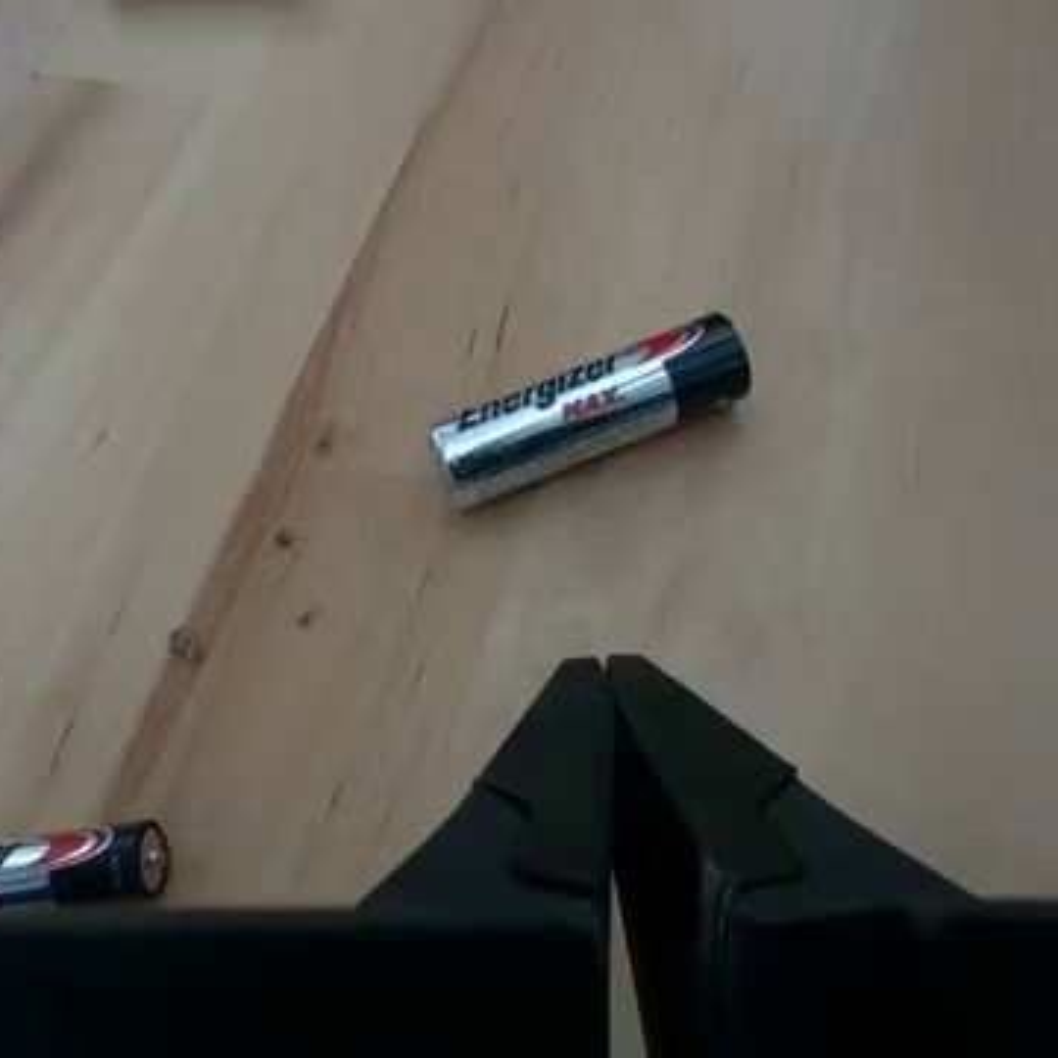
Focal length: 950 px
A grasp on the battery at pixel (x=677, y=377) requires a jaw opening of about 13 millimeters.
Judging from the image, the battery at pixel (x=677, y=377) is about 49 millimeters long.
